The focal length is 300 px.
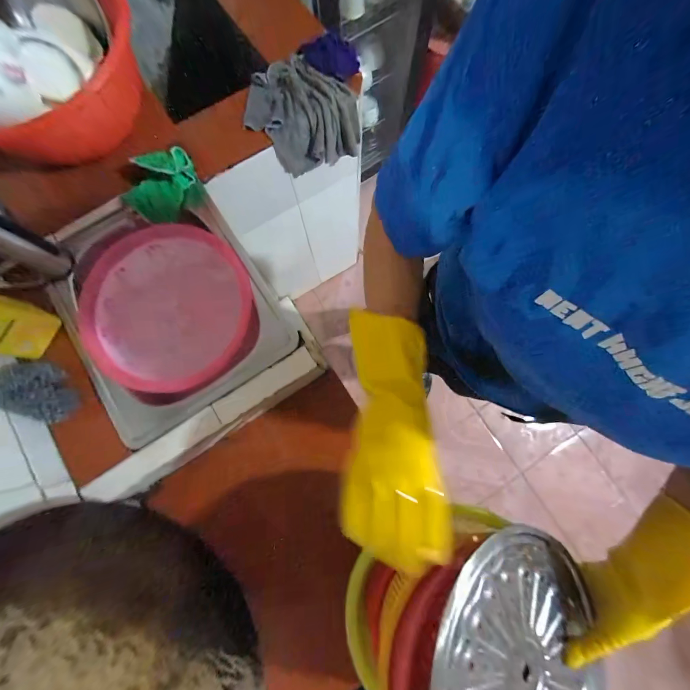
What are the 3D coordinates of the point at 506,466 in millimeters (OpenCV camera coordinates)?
(686, 518, 1274)

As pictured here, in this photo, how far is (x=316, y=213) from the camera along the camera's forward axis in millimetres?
968

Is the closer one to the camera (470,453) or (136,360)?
(136,360)

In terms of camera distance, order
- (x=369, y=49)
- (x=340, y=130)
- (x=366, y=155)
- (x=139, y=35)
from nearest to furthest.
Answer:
(x=340, y=130)
(x=139, y=35)
(x=369, y=49)
(x=366, y=155)

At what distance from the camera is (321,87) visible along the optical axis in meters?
0.631

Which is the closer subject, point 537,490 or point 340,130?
point 340,130

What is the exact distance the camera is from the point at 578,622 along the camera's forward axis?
0.397 meters

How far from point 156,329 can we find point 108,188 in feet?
0.983

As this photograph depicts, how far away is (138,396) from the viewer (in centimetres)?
54.0

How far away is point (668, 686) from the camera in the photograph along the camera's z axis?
1221 millimetres

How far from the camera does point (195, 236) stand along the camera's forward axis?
615 millimetres

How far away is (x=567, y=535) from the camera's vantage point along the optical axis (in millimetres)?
1205

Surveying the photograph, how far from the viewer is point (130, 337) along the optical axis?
23.96 inches

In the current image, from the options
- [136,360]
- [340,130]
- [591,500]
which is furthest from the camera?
[591,500]

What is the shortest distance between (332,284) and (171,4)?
0.981 metres

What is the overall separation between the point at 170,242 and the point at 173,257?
0.029 metres

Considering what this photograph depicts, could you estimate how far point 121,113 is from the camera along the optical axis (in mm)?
516

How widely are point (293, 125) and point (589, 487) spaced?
1.622 metres

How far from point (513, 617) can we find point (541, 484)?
3.707ft

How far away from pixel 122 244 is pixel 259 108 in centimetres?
39.6

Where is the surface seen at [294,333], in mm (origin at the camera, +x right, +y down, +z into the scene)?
(-211, -50, 1257)

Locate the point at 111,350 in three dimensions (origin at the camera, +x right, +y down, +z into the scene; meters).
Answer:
(-0.456, 0.011, 0.584)
